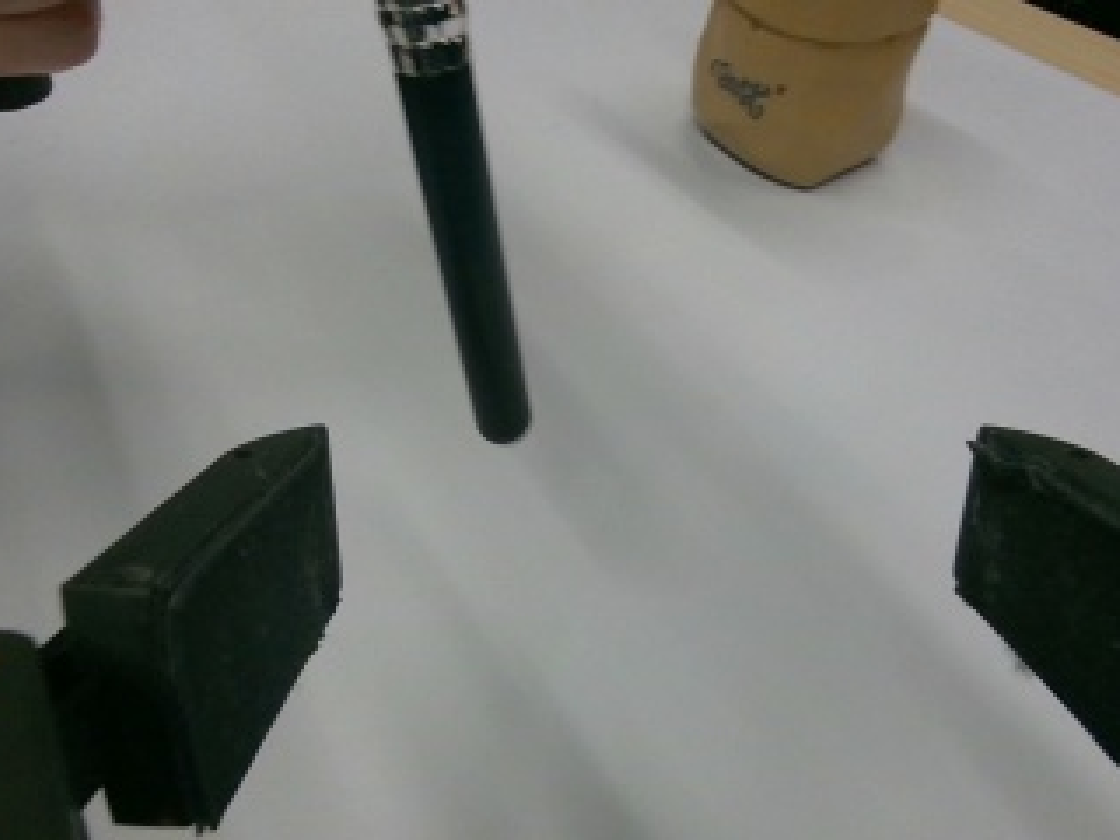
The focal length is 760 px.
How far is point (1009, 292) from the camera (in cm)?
25.9
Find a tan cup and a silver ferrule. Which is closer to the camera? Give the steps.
Tan cup: pixel (803, 61), depth ≈ 26.1 cm
Silver ferrule: pixel (428, 43), depth ≈ 11.0 cm
Depths: 11.0 < 26.1
Closer to the camera: silver ferrule
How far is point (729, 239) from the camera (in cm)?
27.9
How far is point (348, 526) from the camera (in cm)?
20.3
